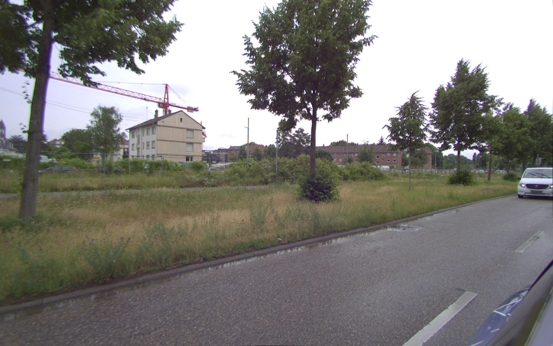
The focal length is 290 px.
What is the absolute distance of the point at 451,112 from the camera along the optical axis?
974 inches

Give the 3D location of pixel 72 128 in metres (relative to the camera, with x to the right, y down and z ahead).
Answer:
(-35.01, -6.91, 49.97)

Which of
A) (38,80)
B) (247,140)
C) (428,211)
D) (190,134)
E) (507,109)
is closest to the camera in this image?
(38,80)

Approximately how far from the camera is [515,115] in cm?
3119

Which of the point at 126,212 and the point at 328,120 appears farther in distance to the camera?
the point at 328,120

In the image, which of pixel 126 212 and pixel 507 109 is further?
pixel 507 109

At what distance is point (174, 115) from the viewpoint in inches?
2326

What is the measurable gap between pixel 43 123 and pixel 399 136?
1904 cm

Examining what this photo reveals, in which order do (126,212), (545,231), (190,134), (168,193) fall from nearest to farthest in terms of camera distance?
(545,231) < (126,212) < (168,193) < (190,134)

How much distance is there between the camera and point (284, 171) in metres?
25.0

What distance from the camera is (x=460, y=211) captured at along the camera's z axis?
34.9 ft

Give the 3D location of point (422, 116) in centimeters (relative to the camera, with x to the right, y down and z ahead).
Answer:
(1005, -345, 1919)

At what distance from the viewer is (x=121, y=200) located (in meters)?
10.7

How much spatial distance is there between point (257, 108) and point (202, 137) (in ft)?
175

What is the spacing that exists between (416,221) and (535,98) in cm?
5250

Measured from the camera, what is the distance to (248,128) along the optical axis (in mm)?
45036

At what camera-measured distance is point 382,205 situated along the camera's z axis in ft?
35.0

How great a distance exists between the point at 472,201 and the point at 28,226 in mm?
16748

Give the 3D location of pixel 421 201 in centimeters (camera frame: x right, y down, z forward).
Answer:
(591, 123, 1137)

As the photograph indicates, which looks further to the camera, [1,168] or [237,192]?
[1,168]

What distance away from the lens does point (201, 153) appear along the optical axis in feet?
208

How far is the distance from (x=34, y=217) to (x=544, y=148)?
6904 centimetres

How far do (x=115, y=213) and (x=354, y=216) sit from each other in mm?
7345
